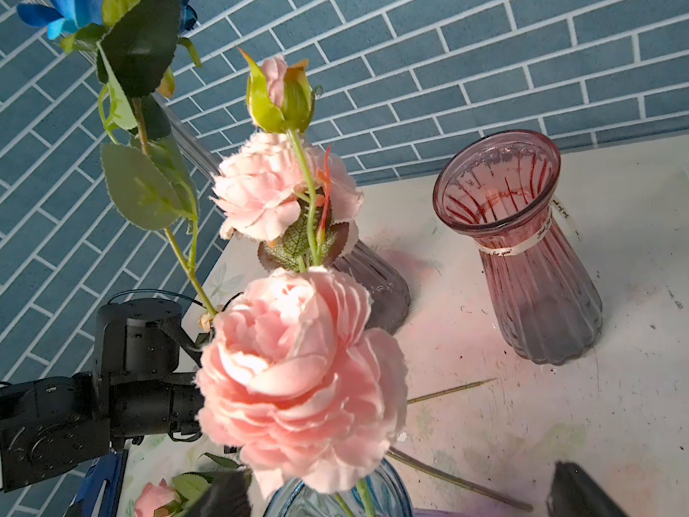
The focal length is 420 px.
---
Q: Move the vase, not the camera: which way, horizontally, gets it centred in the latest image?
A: left
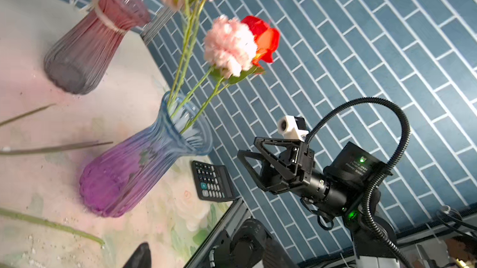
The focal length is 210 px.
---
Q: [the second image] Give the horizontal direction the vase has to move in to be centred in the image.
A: right
